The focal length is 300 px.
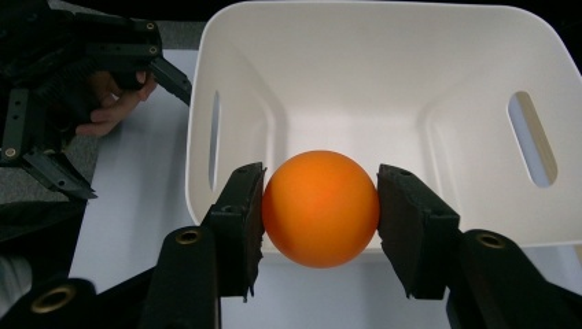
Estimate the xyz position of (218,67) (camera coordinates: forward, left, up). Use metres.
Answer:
(0.232, 0.056, 0.075)

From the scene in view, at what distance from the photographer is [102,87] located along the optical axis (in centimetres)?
27.0

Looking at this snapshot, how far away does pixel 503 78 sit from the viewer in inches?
10.41

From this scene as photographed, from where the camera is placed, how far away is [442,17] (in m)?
0.237

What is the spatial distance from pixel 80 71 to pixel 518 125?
45.4 centimetres

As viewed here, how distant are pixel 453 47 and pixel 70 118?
13.51 inches

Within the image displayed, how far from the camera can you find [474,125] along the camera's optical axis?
11.77 inches

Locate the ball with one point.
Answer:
[320, 207]

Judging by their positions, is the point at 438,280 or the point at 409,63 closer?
the point at 438,280

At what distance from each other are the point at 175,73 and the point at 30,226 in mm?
362

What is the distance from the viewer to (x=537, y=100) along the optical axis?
0.766ft

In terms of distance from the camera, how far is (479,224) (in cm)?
28.6

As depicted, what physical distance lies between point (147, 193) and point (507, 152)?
347mm

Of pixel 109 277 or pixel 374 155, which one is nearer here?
pixel 109 277

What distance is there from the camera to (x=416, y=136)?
0.347 m

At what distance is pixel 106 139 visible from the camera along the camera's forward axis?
334 millimetres

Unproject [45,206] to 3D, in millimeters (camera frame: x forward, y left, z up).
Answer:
(492, 406, -70)

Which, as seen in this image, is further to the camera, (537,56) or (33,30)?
(537,56)
